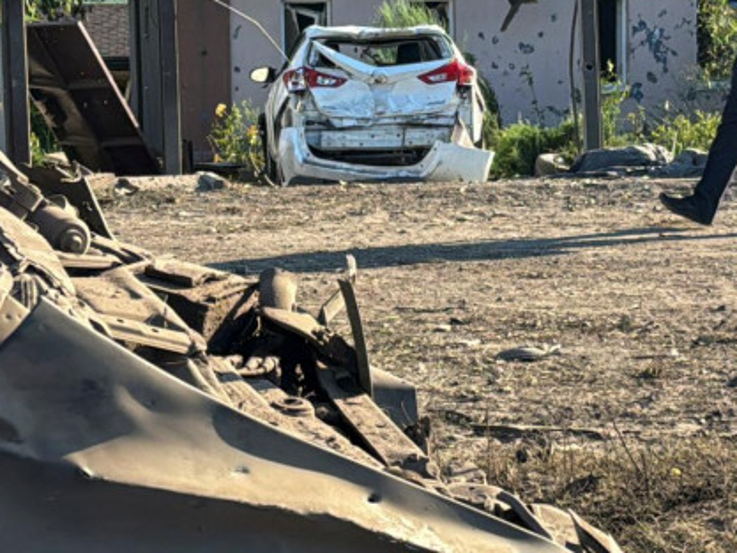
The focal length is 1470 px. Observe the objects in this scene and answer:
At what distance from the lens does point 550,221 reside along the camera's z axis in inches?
373

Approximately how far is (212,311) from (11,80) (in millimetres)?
7918

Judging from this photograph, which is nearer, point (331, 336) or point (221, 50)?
point (331, 336)

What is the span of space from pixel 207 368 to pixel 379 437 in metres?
0.59

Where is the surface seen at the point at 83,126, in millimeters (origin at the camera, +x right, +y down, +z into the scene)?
(-2954, -1560, 15027)

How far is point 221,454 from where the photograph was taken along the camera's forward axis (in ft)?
7.03

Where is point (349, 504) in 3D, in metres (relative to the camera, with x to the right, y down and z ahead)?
(-0.03, 0.34, 2.18)

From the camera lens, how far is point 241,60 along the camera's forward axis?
18.4 m

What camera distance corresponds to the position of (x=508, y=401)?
213 inches

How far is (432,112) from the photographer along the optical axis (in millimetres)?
12325

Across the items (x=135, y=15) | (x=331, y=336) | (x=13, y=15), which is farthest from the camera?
(x=135, y=15)

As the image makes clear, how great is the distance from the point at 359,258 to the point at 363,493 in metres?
5.98

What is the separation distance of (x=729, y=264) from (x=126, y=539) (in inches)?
236

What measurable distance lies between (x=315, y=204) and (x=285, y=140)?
205cm

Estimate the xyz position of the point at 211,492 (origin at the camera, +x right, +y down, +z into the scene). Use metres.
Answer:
(-0.22, 0.31, 2.08)

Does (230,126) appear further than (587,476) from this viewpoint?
Yes

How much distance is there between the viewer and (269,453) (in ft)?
7.16

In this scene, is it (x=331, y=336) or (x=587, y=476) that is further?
(x=587, y=476)

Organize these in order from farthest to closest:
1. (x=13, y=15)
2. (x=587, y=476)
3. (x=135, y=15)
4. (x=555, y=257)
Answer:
(x=135, y=15)
(x=13, y=15)
(x=555, y=257)
(x=587, y=476)

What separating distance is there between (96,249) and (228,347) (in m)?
0.45

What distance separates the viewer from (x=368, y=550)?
7.13 feet

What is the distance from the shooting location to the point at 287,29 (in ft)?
61.2

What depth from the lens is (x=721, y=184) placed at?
28.1ft
